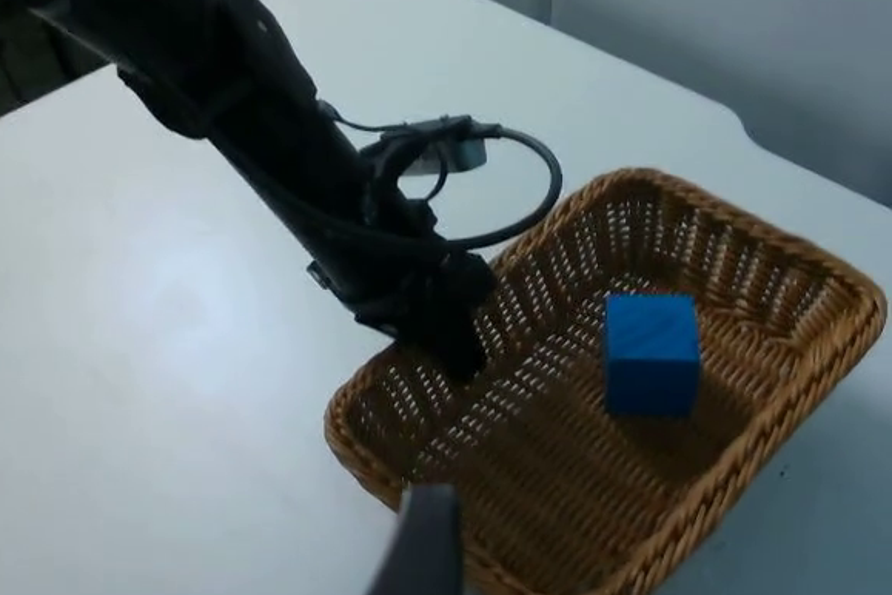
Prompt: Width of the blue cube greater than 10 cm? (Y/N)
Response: N

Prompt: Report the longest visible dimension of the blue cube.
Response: 7 cm

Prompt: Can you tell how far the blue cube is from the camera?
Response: 56 cm

